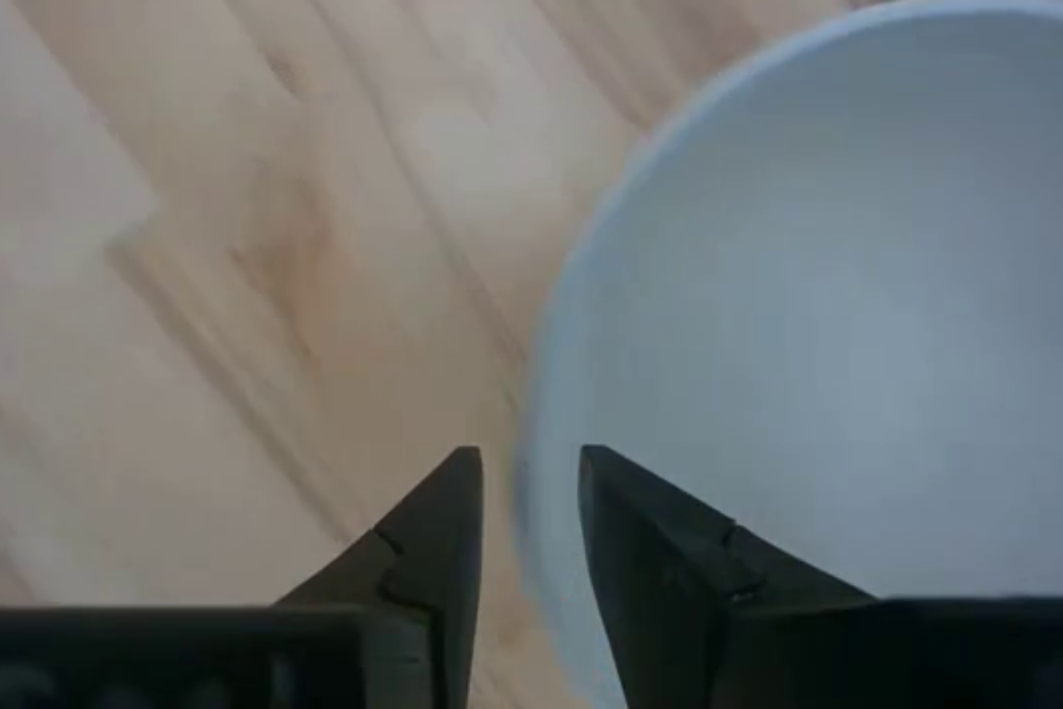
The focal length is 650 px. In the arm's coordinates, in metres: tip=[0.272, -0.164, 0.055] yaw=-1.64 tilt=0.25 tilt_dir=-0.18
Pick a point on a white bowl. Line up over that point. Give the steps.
White bowl: pixel (825, 295)
Going straight down, the gripper lands at: (499, 396)
Error right in the picture ~ 0.083 m
Error up in the picture ~ 0.029 m
Picture right, in the arm's axes = (cos(yaw), sin(yaw)) = (cos(-1.64), sin(-1.64)) = (-0.069, -0.998)
Picture up, in the arm's axes = (-sin(yaw), cos(yaw)) = (0.998, -0.069)
Move = error right * picture right + error up * picture up = 0.083 * (-0.069, -0.998) + 0.029 * (0.998, -0.069) = (0.023, -0.085) m
New position = tip + move = (0.272, -0.164) + (0.023, -0.085) = (0.295, -0.249) m
Length of the move = sqrt(0.023**2 + (-0.085)**2) = 0.088 m
Lined up before the move (within 0.02 m)? 0.088 >= 0.02, so no
